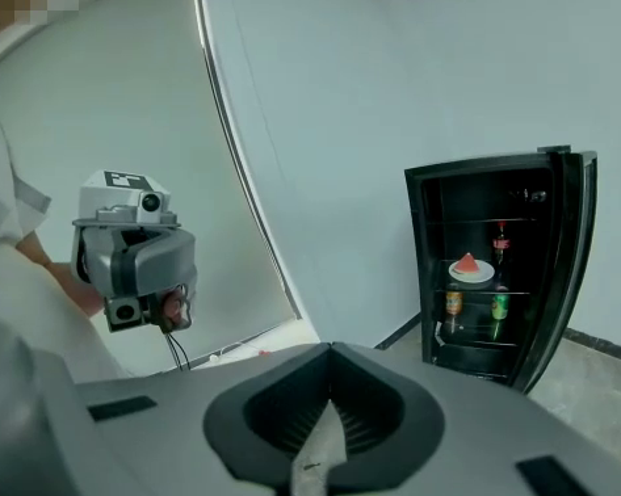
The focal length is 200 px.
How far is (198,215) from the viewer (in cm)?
83.8

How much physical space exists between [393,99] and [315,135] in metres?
0.488

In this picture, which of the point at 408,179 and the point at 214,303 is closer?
the point at 408,179

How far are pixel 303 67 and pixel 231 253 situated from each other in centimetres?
87.6

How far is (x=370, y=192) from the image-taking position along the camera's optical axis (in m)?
0.866

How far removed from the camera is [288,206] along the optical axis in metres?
0.760

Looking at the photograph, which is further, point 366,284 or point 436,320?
point 366,284

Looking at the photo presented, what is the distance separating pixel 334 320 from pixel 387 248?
453 mm

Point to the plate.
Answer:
(471, 269)

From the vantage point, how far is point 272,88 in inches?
25.64

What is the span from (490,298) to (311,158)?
0.919 metres

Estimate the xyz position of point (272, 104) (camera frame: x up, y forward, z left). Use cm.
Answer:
(54.4, 66.4, 15.7)

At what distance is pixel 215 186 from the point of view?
83.6 cm

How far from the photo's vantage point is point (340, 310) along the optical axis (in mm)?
929

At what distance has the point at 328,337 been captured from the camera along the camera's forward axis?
0.936m

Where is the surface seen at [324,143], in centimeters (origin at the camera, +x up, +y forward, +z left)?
(42.7, 75.7, -5.1)

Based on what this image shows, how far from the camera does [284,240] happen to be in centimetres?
78.1

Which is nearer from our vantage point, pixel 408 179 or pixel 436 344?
pixel 408 179
